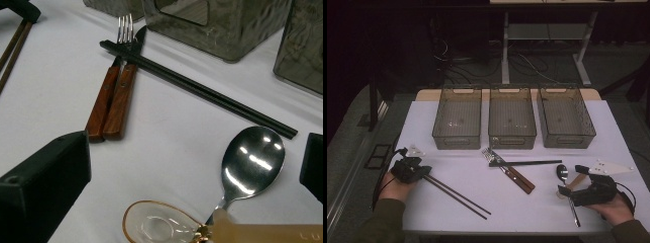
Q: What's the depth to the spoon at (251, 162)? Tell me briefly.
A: Close to 13.9 cm.
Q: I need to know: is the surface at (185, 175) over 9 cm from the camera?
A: yes
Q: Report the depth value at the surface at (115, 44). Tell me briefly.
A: Somewhere near 26.8 cm.
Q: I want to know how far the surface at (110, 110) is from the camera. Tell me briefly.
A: 19.1 cm, roughly.
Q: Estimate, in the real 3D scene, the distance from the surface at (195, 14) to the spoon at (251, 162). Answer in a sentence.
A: That's roughly 25.3 cm.
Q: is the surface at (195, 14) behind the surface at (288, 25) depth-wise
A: yes
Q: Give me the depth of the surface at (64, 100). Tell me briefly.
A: Depth: 23.2 cm.
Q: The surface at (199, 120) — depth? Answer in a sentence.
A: The surface at (199, 120) sits about 18.4 cm away.
